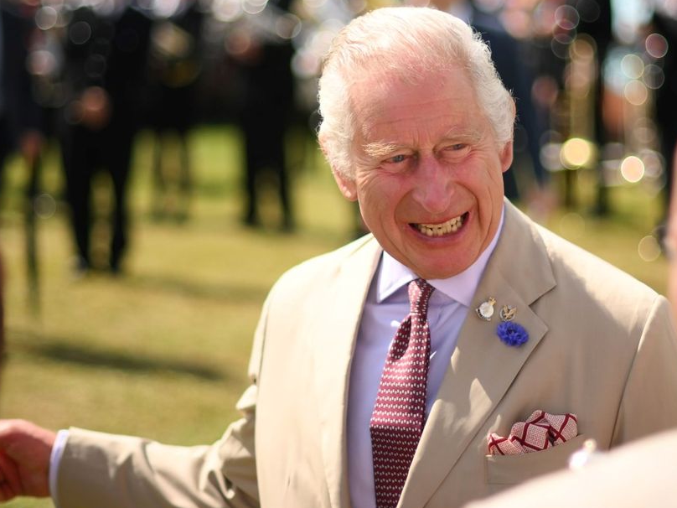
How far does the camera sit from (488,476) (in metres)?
2.30

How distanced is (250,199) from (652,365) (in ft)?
34.0

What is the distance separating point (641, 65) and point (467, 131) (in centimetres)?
1171

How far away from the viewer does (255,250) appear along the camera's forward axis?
11308 millimetres

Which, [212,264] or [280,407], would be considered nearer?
[280,407]

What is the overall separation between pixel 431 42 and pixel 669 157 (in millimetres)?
9278

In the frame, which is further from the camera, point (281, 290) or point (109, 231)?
point (109, 231)

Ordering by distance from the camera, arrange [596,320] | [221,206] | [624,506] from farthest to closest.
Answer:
[221,206] → [596,320] → [624,506]

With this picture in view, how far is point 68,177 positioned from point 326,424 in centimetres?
814

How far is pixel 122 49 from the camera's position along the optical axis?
1051cm

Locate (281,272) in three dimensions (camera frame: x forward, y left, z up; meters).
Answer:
(10.29, 0.48, -0.16)

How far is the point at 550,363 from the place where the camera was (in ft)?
7.82

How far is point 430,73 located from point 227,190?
41.6 feet

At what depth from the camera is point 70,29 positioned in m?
10.5

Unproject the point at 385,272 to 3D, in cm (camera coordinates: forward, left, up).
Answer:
(271, -10, -4)

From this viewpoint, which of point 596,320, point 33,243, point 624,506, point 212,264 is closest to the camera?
point 624,506

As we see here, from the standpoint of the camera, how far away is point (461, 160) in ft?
8.46

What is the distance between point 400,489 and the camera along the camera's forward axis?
2.38 meters

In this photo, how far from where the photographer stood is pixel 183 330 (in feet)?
27.7

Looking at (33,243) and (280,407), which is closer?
(280,407)

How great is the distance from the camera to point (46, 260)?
1083cm

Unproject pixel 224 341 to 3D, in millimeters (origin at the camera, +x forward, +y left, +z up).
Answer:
(8122, 744, -575)

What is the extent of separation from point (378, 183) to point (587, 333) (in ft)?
1.86
